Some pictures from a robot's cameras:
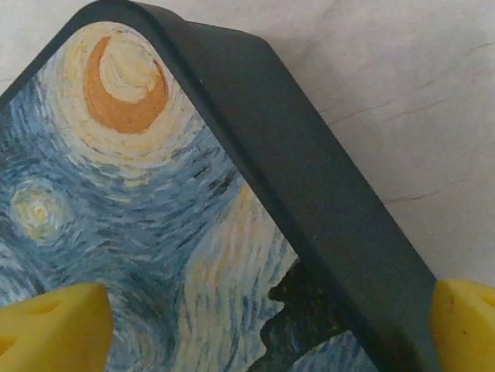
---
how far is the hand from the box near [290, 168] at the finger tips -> Approx. 2.9 centimeters.
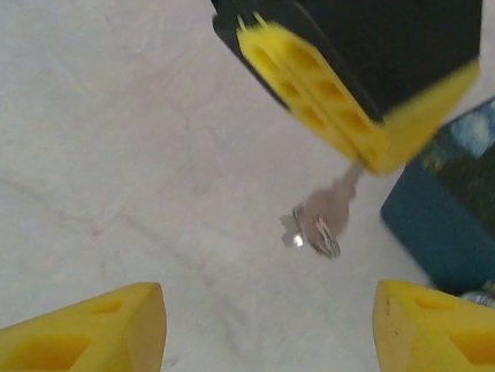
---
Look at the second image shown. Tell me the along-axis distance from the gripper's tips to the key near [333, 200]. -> Approx. 4.4 centimeters.
